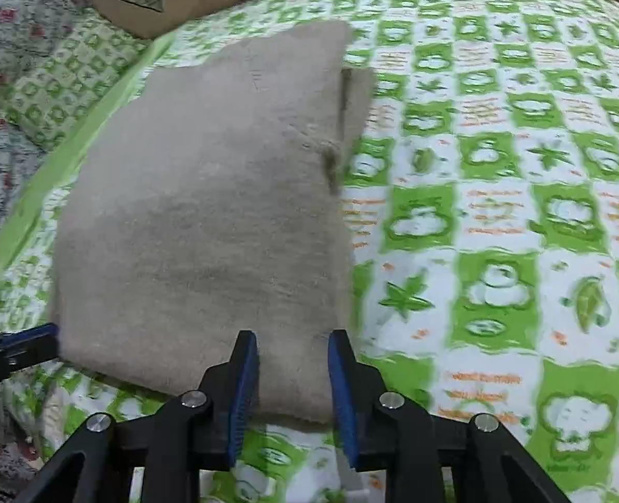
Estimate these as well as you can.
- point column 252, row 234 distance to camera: 13.2cm
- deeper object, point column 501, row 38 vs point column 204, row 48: Point column 204, row 48
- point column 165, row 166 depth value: 16.2cm
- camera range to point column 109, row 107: 45.4cm
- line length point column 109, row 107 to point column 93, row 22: 30.7cm
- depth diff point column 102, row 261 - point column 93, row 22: -31.2cm
